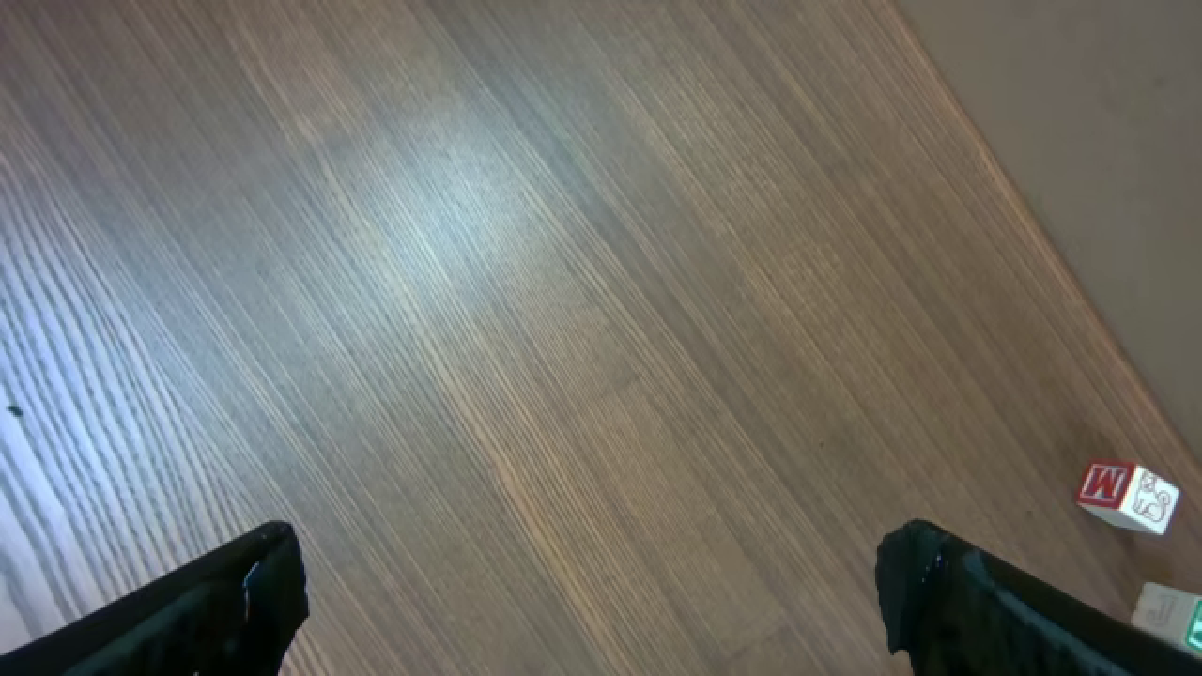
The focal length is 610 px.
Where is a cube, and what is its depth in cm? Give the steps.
Pixel: (1124, 494)
Edge pixels: (1116, 524), (1139, 466)
Span in pixels = sqrt((1139 - 1116)^2 + (524 - 466)^2) = 62 px
True span: about 3.7 cm
Distance from the camera = focal length * true span / span in pixels = 610 * 3.7 / 62 = 36.4 cm
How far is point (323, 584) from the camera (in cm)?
31.9
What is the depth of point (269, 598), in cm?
8.6
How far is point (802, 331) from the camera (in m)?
0.371
